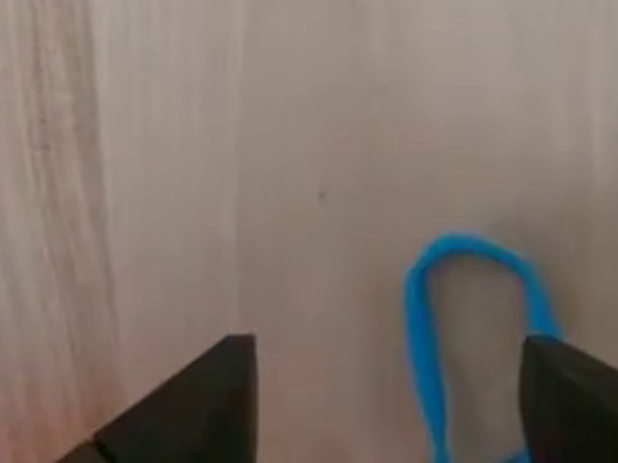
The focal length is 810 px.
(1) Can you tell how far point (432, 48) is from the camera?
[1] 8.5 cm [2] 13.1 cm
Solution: 2
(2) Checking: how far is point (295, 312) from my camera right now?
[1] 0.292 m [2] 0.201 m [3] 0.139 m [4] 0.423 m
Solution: 3
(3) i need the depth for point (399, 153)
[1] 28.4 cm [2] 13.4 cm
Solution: 2
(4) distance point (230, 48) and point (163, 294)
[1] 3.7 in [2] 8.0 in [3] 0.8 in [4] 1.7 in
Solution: 4
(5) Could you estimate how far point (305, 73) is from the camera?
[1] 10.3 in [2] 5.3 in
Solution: 2
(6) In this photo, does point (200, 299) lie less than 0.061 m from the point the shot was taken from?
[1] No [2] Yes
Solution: 1
